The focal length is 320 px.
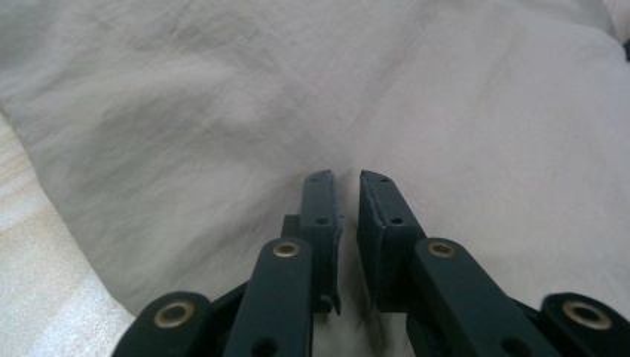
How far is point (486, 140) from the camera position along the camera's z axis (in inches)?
6.61

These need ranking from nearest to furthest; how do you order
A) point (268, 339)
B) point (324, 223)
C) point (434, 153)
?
point (268, 339) → point (324, 223) → point (434, 153)

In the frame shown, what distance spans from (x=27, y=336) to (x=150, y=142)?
6.4cm

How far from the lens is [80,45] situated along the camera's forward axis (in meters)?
0.13

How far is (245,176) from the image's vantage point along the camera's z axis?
115 millimetres

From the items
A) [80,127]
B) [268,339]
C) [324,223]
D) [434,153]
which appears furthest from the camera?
[434,153]

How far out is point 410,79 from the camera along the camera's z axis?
0.566 feet

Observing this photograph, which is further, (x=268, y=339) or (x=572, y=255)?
(x=572, y=255)

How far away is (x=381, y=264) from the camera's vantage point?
77 mm

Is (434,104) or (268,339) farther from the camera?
(434,104)

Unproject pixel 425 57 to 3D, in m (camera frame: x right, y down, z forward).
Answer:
(0.063, -0.069, 0.183)

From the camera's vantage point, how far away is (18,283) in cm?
9.1

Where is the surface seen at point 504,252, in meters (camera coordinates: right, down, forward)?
(0.075, 0.029, 0.128)

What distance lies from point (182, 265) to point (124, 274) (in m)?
0.02

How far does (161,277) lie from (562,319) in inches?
3.74

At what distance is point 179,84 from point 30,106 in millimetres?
50

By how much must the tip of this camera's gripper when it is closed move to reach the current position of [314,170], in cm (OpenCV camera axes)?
(-1.0, -1.1, 1.0)

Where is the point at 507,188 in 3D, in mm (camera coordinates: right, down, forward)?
(92, 4, 154)

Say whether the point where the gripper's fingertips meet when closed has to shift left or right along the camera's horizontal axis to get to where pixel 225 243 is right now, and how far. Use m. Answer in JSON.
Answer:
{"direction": "left", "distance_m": 0.037}

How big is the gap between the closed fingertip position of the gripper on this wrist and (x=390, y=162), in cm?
3.9

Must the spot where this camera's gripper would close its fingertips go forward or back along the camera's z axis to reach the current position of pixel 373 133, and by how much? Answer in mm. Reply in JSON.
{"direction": "forward", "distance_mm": 33}

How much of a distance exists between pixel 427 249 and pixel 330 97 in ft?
0.31

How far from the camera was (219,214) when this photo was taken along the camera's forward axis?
103 mm

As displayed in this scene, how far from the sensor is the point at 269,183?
0.377 feet

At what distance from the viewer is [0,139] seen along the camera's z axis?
0.353ft

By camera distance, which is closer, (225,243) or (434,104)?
(225,243)

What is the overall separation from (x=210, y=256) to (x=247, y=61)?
0.289 ft
